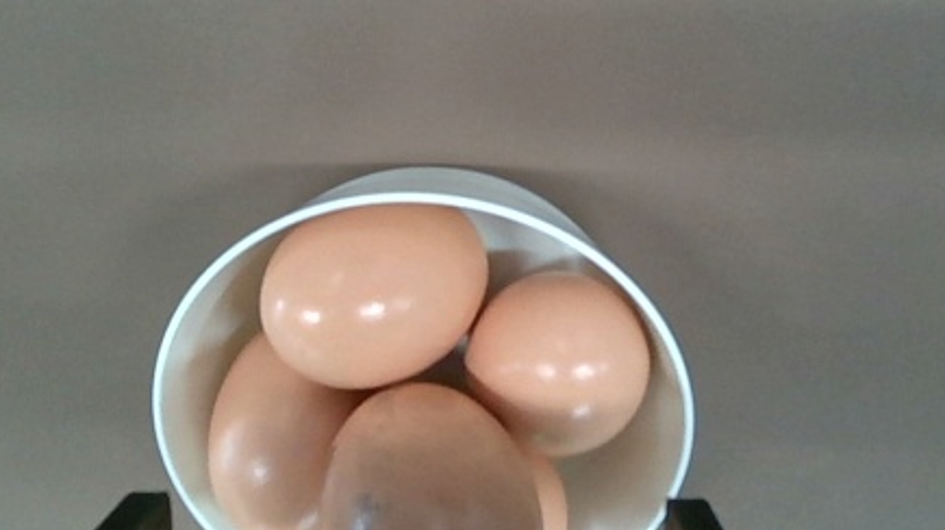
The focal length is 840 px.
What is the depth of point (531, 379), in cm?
17.7
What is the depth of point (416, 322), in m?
0.17
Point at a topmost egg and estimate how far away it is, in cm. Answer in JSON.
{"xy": [435, 515], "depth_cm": 15.6}
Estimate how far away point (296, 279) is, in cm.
16.9
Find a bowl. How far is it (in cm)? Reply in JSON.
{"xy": [633, 500], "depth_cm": 19.7}
